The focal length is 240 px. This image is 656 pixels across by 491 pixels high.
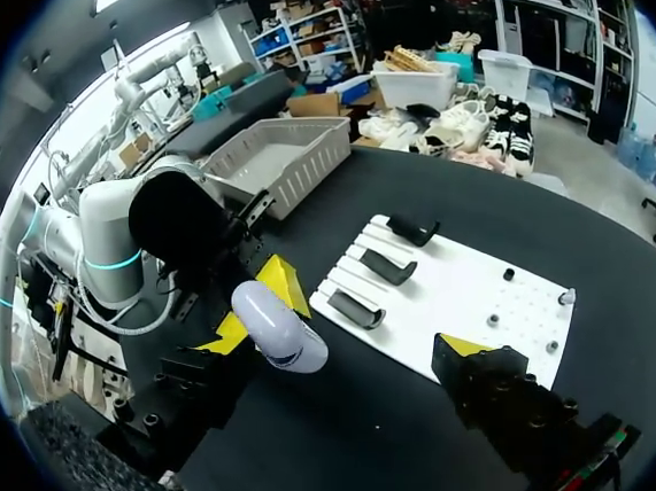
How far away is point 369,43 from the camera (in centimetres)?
246.2

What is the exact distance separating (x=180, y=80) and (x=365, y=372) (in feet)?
6.970

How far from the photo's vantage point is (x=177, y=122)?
2.382 metres

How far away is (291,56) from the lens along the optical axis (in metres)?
3.231

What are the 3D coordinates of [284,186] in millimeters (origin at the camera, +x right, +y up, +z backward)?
(-73, 97, -388)

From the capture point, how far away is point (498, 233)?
0.873 ft

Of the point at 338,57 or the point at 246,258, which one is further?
the point at 338,57

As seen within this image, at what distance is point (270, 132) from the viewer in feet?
2.041

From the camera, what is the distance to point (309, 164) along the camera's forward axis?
412 millimetres

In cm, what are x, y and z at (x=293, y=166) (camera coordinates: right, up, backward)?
(-5.8, 13.0, -38.6)

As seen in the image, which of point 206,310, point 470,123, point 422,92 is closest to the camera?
point 206,310

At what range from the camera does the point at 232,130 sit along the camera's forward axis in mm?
1110

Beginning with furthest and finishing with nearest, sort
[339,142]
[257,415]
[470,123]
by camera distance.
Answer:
1. [470,123]
2. [339,142]
3. [257,415]

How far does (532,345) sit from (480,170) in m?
0.301

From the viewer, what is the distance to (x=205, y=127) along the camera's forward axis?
1369mm

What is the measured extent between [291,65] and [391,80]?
3.517m

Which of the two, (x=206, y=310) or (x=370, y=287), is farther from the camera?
(x=206, y=310)

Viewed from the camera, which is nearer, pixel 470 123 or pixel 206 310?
pixel 206 310

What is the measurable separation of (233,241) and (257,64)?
521.7cm

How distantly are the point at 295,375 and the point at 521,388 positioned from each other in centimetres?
24.8

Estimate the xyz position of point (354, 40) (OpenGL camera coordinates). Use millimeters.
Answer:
(300, 2840, -2447)

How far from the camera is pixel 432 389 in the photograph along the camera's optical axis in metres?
0.192

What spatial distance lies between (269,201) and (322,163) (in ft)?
0.881
